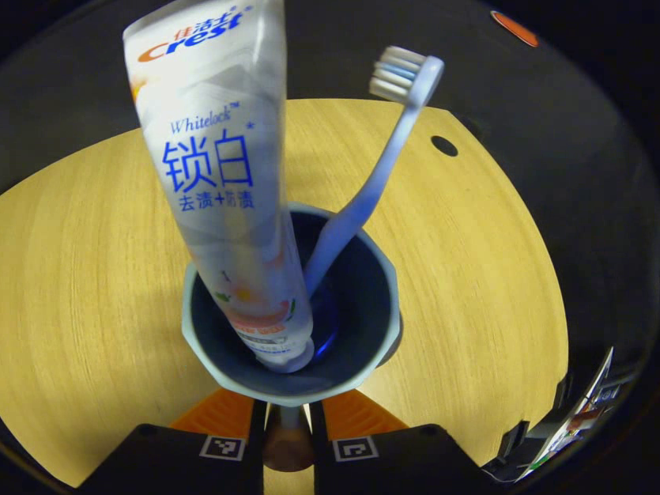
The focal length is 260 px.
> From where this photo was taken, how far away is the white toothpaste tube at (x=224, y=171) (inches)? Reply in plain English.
The white toothpaste tube at (x=224, y=171) sits about 1.8 inches away.
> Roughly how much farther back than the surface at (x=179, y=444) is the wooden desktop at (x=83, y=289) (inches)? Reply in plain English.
It's 3.4 inches deeper.
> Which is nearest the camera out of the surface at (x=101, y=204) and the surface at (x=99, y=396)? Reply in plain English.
The surface at (x=99, y=396) is closest.
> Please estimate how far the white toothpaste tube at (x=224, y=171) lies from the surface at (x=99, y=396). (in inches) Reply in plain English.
Best guess: 8.6 inches.
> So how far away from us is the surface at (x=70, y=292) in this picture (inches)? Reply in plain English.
The depth is 4.9 inches.
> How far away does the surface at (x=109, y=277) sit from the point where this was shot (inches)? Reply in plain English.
About 5.5 inches.
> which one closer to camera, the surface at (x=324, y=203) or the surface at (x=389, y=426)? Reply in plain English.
Closer: the surface at (x=389, y=426)
